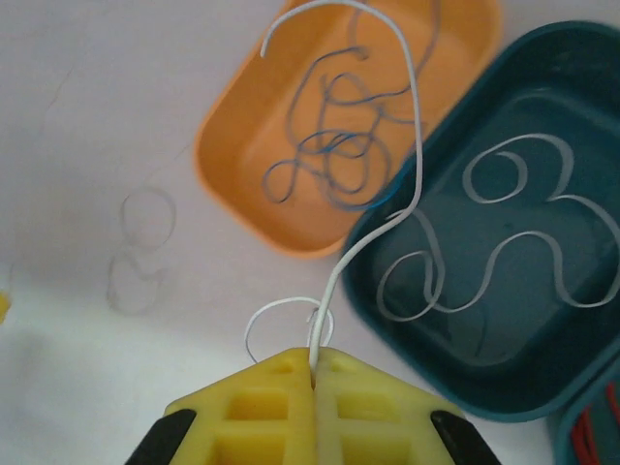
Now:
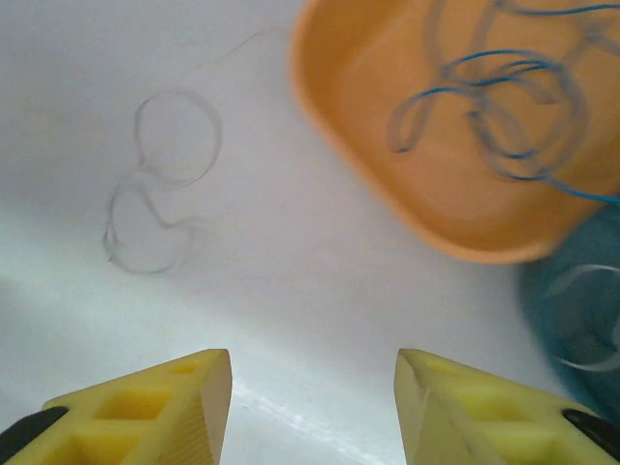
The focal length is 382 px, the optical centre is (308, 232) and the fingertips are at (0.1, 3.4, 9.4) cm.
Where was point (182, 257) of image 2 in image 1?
[154, 298]
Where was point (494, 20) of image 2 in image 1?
[326, 110]
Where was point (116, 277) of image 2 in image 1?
[116, 320]
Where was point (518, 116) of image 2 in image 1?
[348, 167]
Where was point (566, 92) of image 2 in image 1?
[373, 148]
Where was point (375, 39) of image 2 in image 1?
[259, 134]
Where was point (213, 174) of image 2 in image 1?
[172, 240]
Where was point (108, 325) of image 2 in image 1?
[114, 356]
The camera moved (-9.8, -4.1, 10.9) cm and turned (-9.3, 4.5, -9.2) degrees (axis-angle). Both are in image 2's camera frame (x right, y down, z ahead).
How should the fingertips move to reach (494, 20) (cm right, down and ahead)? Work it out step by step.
In image 1: (326, 110)
Lens distortion: small
With the camera's turn undone = (326, 110) rotated by (9.3, -4.5, 9.2) degrees = (322, 40)
Disparity in x = 322 - 494 = -172 px
Pixels from centre = 322 - 308 = 14 px
Depth = (focal length · move right - pixels from centre · move ahead) / disparity = (382 · (-9.8) - 14 · 10.9) / (-172) = (-3743.6 - 152.6) / (-172) = -3896.2 / (-172) = 22.7 cm
Right of the camera ≈ 11.2 cm
Down from the camera ≈ -12.8 cm
From the fingertips = (right, down, depth) - fingertips = (11.2, -12.8, 22.7) - (0.1, 3.4, 9.4) = (11.1, -16.2, 13.3) cm
Between the fingers? no
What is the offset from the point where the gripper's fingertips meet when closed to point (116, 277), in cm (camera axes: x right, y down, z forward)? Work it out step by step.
In image 1: (116, 320)
Lens distortion: small
With the camera's turn undone = (116, 320) rotated by (9.3, -4.5, 9.2) degrees = (74, 224)
Disparity in y = 224 - 277 = -53 px
Pixels from centre = 224 - 232 = -8 px
Depth = (focal length · move down - pixels from centre · move ahead) / disparity = (382 · (-4.1) - (-8) · 10.9) / (-53) = (-1566.2 - (-87.2)) / (-53) = -1479 / (-53) = 27.9 cm
Right of the camera = (x - centre x) · depth / focal length = (116 - 308) · 27.9 / 382 = -14.0 cm
Down from the camera = (y - centre y) · depth / focal length = (277 - 232) · 27.9 / 382 = 3.3 cm
From the fingertips = (right, down, depth) - fingertips = (-14.0, 3.3, 27.9) - (0.1, 3.4, 9.4) = (-14.1, -0.1, 18.5) cm
Between the fingers? no
